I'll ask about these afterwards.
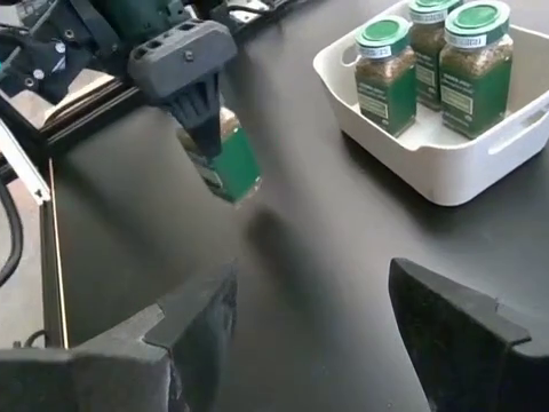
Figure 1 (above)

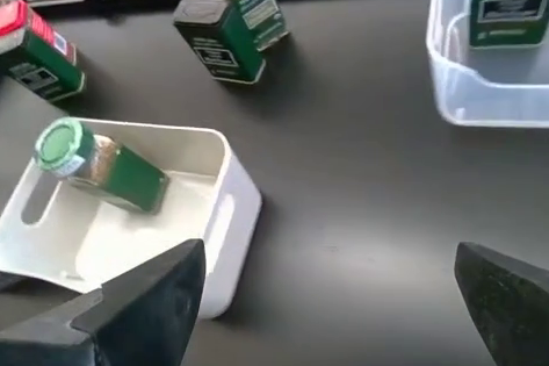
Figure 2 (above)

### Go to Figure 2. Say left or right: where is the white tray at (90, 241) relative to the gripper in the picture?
left

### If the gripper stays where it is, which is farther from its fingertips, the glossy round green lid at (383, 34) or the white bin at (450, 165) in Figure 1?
glossy round green lid

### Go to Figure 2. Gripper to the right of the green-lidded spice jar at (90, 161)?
Yes

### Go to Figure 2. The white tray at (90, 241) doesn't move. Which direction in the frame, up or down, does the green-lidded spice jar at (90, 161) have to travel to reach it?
down

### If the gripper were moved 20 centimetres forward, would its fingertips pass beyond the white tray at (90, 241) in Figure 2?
No

